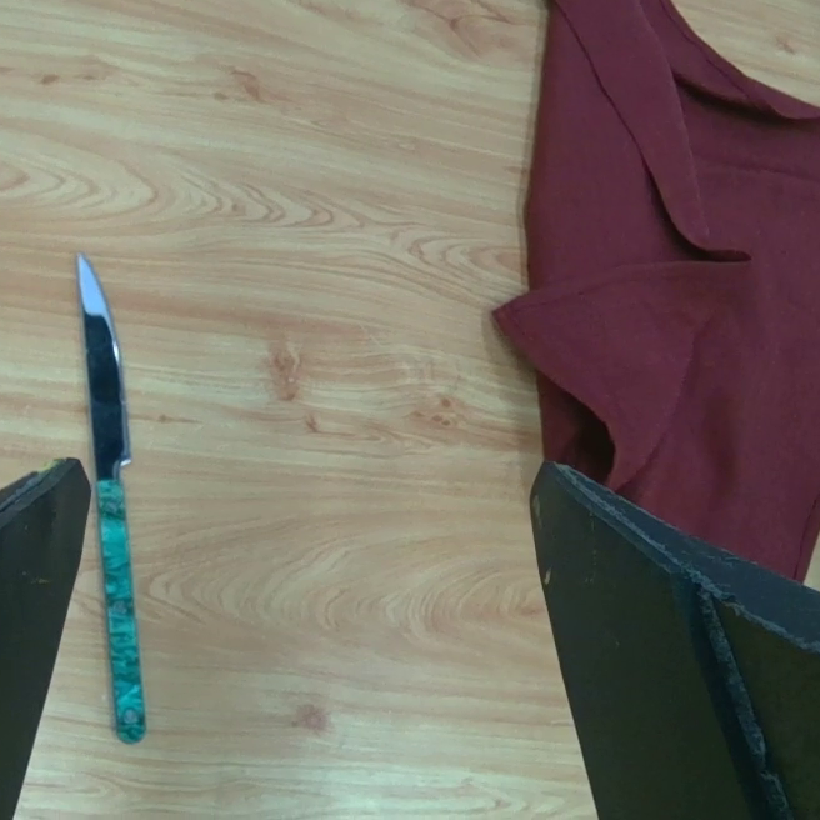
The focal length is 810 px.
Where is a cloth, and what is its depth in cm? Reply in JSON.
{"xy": [736, 246], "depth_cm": 54.3}
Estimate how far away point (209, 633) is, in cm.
37.8
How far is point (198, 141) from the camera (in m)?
0.46
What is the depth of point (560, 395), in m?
0.47
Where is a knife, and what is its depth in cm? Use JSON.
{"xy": [104, 368], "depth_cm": 40.3}
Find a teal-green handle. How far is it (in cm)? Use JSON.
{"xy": [109, 490], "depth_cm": 38.4}
